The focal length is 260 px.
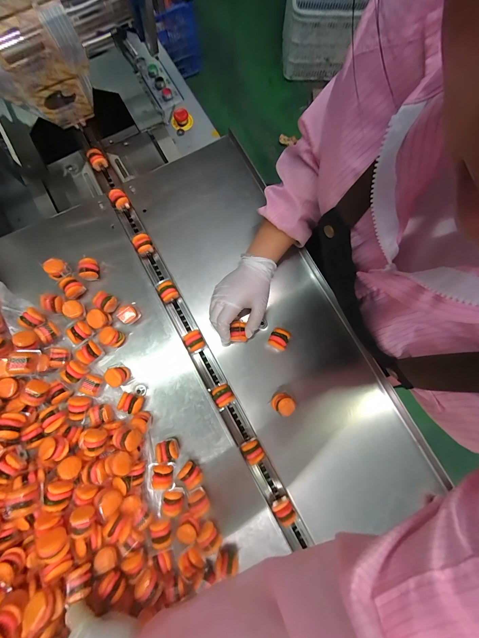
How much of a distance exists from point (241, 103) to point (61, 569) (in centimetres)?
203.1

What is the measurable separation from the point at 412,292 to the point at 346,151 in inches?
5.82

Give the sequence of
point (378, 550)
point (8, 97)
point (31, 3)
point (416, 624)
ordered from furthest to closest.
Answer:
1. point (8, 97)
2. point (31, 3)
3. point (378, 550)
4. point (416, 624)

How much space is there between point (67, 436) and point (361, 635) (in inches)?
15.57

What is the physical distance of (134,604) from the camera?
0.349m

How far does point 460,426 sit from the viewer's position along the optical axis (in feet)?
0.643

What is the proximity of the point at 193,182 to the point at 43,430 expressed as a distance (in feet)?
1.574

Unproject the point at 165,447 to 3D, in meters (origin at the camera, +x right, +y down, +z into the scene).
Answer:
(-0.112, 0.195, 0.398)

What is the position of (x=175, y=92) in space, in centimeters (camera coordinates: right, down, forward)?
(-17.8, -63.1, 73.2)

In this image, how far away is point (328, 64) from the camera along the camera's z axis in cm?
131.9

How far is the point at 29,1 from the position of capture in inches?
12.47

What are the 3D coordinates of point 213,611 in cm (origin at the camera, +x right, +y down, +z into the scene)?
(-2.4, 26.9, 24.2)

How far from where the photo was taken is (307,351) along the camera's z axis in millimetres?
472

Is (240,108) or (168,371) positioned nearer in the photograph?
(168,371)

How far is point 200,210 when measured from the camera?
494 mm

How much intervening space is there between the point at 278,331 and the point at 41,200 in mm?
517

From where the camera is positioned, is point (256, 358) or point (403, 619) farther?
point (256, 358)

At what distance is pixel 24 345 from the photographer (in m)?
0.396

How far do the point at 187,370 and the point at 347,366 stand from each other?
11.26 inches

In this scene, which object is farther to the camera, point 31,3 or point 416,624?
point 31,3

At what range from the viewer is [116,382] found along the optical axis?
0.408 meters

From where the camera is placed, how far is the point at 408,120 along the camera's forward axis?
173 millimetres

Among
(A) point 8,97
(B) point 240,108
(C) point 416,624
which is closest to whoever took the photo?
(C) point 416,624
